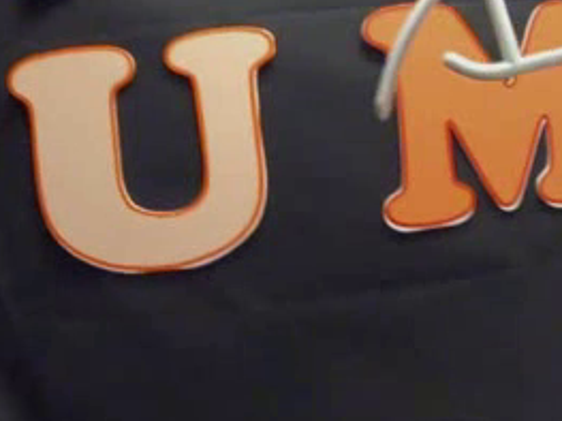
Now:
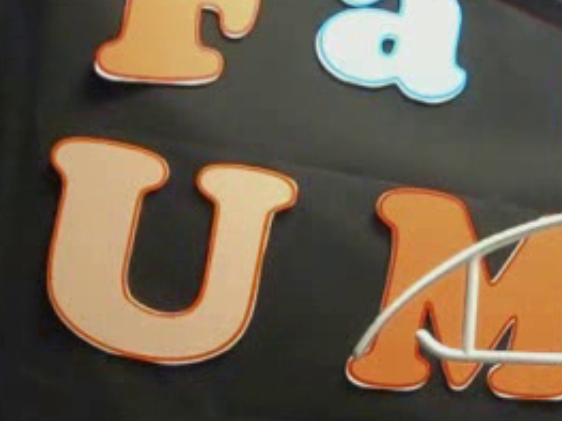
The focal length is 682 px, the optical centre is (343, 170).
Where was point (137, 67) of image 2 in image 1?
out of view
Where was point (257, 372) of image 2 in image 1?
[292, 250]
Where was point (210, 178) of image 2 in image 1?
[178, 53]
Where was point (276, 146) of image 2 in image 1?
[238, 6]
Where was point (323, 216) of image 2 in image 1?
[309, 59]
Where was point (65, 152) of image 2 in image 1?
[21, 77]
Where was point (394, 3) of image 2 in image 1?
out of view
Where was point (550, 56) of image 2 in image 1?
out of view
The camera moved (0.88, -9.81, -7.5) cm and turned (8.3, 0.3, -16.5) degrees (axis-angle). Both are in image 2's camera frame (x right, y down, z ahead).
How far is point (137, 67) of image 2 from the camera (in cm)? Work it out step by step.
Match in image 1: out of view, so can't triangulate
Estimated depth ~ 90.2 cm
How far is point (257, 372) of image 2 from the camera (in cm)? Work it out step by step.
Match in image 1: (292, 250)
Lens distortion: too large to triangulate
Estimated depth ~ 80.0 cm
